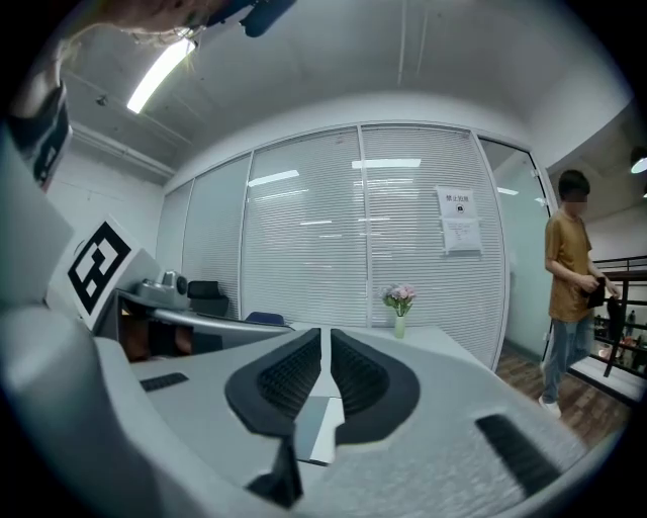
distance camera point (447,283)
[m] ~0.88 m.
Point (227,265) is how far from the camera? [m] ~1.30 m.
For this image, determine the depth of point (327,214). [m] ~1.12 m.
